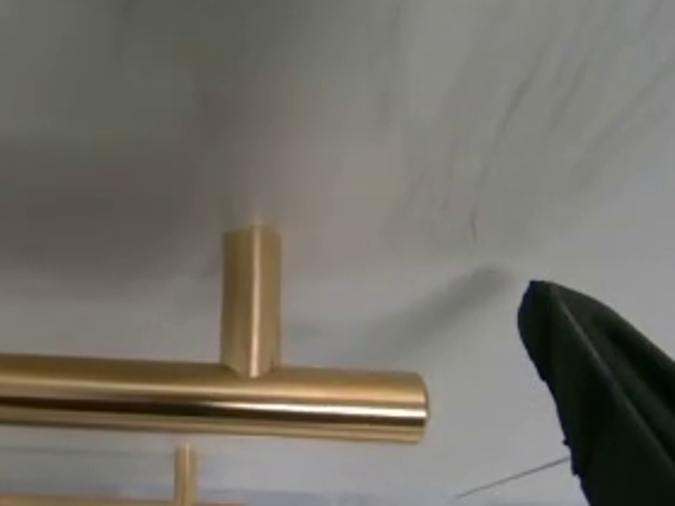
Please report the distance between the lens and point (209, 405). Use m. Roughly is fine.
Approx. 0.12 m
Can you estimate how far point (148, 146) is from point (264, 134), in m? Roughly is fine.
Approx. 0.02 m
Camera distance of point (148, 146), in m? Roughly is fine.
Approx. 0.12 m
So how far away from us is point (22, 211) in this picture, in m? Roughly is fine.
Approx. 0.13 m
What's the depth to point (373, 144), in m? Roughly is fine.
Approx. 0.13 m
